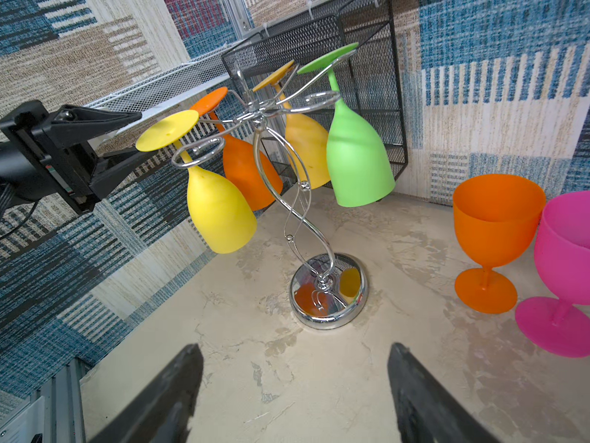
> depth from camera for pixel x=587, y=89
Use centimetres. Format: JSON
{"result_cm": 32.4}
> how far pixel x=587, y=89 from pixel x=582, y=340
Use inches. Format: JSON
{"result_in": 11.7}
